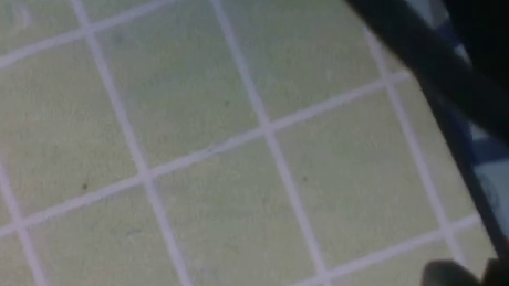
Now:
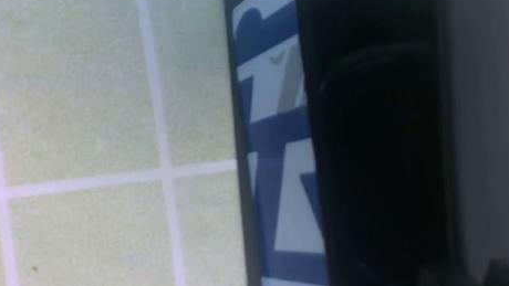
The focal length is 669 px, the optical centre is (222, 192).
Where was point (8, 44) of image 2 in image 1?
[246, 18]
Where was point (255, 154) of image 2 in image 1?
[461, 45]
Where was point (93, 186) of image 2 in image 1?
[332, 107]
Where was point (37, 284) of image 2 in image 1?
[309, 190]
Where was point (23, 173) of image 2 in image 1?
[279, 111]
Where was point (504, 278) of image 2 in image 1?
on the gripper
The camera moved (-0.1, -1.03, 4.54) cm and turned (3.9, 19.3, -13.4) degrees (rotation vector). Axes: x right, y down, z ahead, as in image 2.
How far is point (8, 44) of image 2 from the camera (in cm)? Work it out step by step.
In image 1: (246, 18)
Lens distortion: small
Corrected for the turn = (246, 18) rotated by (-3.9, -19.3, 13.4) degrees = (54, 44)
Parallax in x = 54 - 8 = 46 px
Pixels from centre = 54 - 222 = -168 px
Depth = (focal length · move right - pixels from centre · move ahead) / parallax = (669 · (-0.1) - (-168) · 4.54) / 46 = (-66.9 - (-762.72)) / 46 = 695.82 / 46 = 15.1 cm
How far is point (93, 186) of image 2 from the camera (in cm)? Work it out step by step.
In image 1: (332, 107)
Lens distortion: small
Corrected for the turn = (332, 107) rotated by (-3.9, -19.3, 13.4) degrees = (118, 154)
Parallax in y = 154 - 186 = -32 px
Pixels from centre = 154 - 192 = -38 px
Depth = (focal length · move down - pixels from centre · move ahead) / parallax = (669 · (-1.03) - (-38) · 4.54) / (-32) = (-689.07 - (-172.52)) / (-32) = -516.55 / (-32) = 16.1 cm
